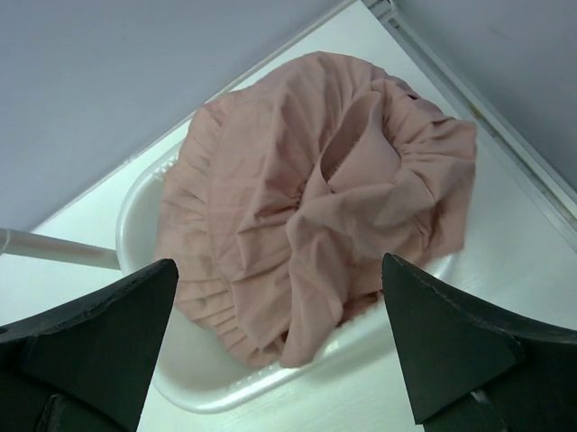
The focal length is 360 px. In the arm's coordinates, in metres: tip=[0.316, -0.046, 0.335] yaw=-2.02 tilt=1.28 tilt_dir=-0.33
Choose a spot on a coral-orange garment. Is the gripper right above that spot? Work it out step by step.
Coral-orange garment: pixel (321, 168)
Going straight down, the gripper lands at: (364, 310)
Gap right in the picture ≈ -0.017 m
Gap up in the picture ≈ 0.113 m
Picture right, in the arm's axes = (cos(yaw), sin(yaw)) = (cos(-2.02), sin(-2.02)) = (-0.434, -0.901)
Picture up, in the arm's axes = (-sin(yaw), cos(yaw)) = (0.901, -0.434)
Move = gap right * picture right + gap up * picture up = -0.017 * (-0.434, -0.901) + 0.113 * (0.901, -0.434) = (0.109, -0.034) m
Target = tip + move = (0.316, -0.046) + (0.109, -0.034) = (0.425, -0.080) m
Length of the move = sqrt(0.109^2 + (-0.034)^2) = 0.114 m
Lined up (within 0.02 m)? 0.114 >= 0.02, so no
